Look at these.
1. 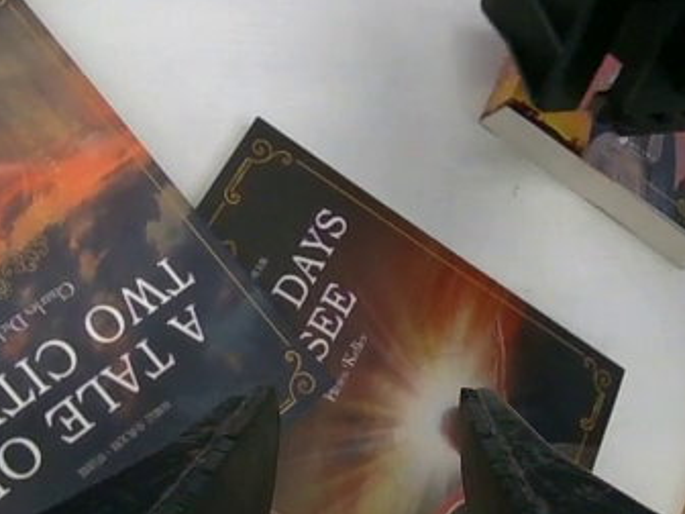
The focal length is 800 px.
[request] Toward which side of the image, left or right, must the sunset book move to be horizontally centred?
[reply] right
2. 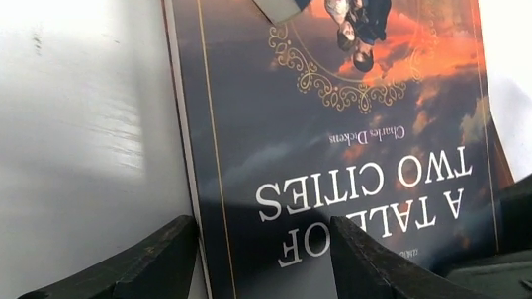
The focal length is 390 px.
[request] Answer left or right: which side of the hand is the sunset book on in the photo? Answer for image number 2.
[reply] right
